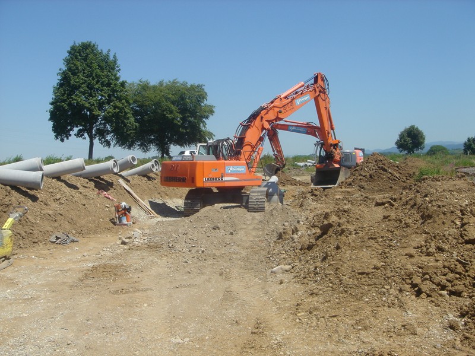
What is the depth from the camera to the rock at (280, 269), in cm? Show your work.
Opposite edges: (270, 272), (292, 266)
True span across the line of sight ≈ 34.7 cm
Apparent span = √((292 − 270)² + (272 − 266)²) = 23 px
Focal length ≈ 470 px
Depth = focal length × true span ÷ apparent span = 470 × 34.7 ÷ 23 = 709.1 cm
